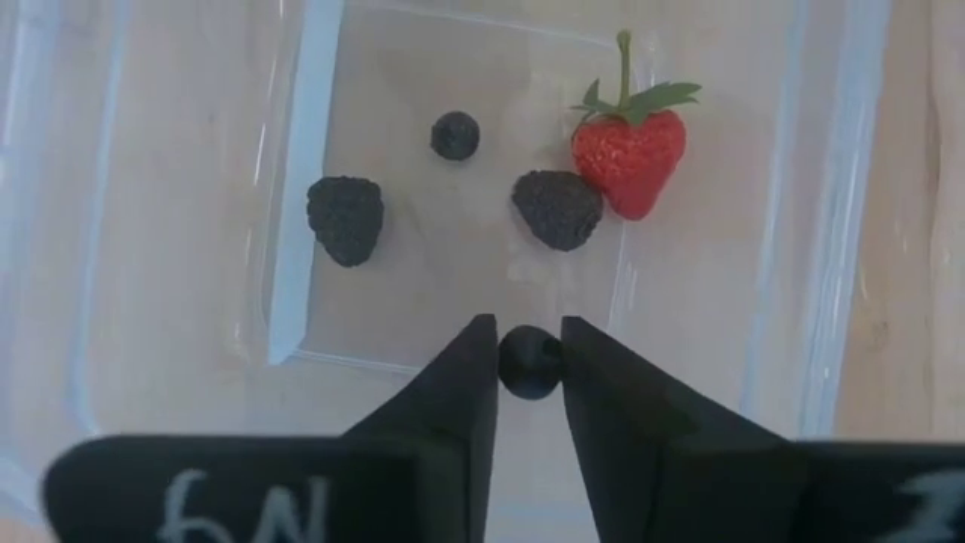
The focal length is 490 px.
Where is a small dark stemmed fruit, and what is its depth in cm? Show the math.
Location: (457, 127)
Edges: (455, 112), (455, 160)
Size in the image = 160 - 112 = 48 px
Real size: about 1.5 cm
Distance from the camera = focal length * real size / size in the image = 490 * 1.5 / 48 = 15.3 cm
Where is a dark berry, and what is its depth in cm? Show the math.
Location: (347, 210)
Edges: (346, 177), (346, 266)
Size in the image = 266 - 177 = 89 px
Real size: about 2.6 cm
Distance from the camera = focal length * real size / size in the image = 490 * 2.6 / 89 = 14.3 cm
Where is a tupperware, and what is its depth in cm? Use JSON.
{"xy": [189, 325], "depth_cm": 15.3}
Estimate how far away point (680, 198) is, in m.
0.162
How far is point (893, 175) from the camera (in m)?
0.167
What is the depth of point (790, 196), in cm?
16.5
